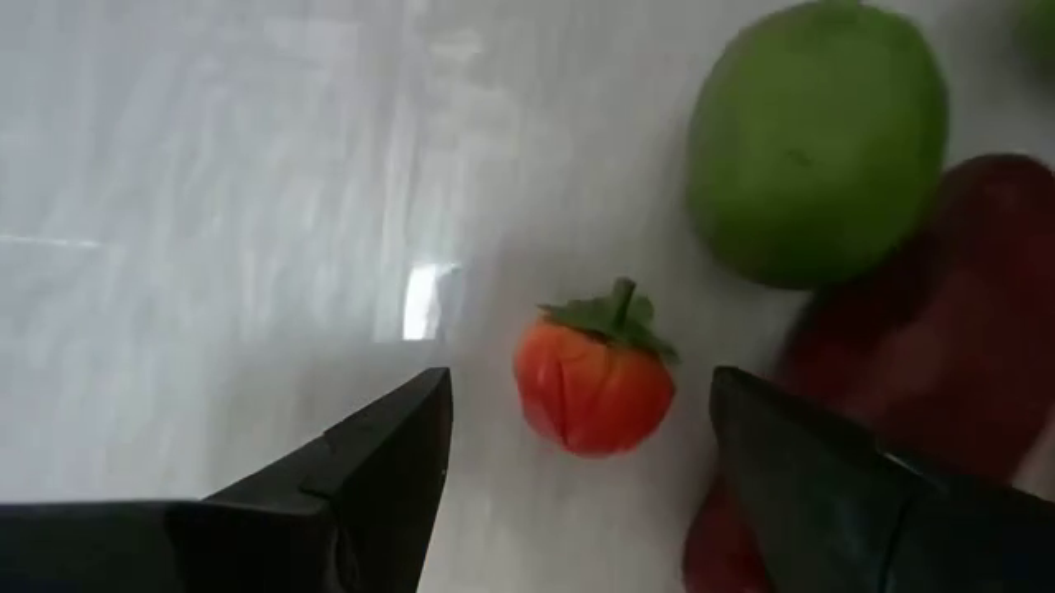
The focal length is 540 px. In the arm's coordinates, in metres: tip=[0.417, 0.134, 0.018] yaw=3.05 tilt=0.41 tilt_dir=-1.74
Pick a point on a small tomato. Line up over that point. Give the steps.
Small tomato: pixel (595, 384)
Where the gripper would land: (582, 394)
Gap right in the image ≈ 0.001 m
Gap up in the image ≈ 0.004 m
Image right, in the arm's axes = (cos(yaw), sin(yaw)) = (cos(3.05), sin(3.05)) = (-0.996, 0.091)
Image up, in the arm's axes = (-sin(yaw), cos(yaw)) = (-0.091, -0.996)
Move = gap right * image right + gap up * image up = 0.001 * (-0.996, 0.091) + 0.004 * (-0.091, -0.996) = (-0.001, -0.004) m
Target = tip + move = (0.417, 0.134) + (-0.001, -0.004) = (0.416, 0.130) m
Length of the move = sqrt((-0.001)^2 + (-0.004)^2) = 0.004 m
Already lined up (within 0.02 m)? 0.004 < 0.02, so yes
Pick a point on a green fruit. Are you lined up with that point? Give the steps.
Green fruit: pixel (818, 140)
Where the gripper would land: (582, 394)
Gap right in the image ≈ 0.036 m
Gap up in the image ≈ 0.043 m
Image right, in the arm's axes = (cos(yaw), sin(yaw)) = (cos(3.05), sin(3.05)) = (-0.996, 0.091)
Image up, in the arm's axes = (-sin(yaw), cos(yaw)) = (-0.091, -0.996)
Move = gap right * image right + gap up * image up = 0.036 * (-0.996, 0.091) + 0.043 * (-0.091, -0.996) = (-0.040, -0.040) m
Target = tip + move = (0.417, 0.134) + (-0.040, -0.040) = (0.377, 0.094) m
Length of the move = sqrt((-0.040)^2 + (-0.040)^2) = 0.057 m
Lined up (within 0.02 m)? 0.057 >= 0.02, so no
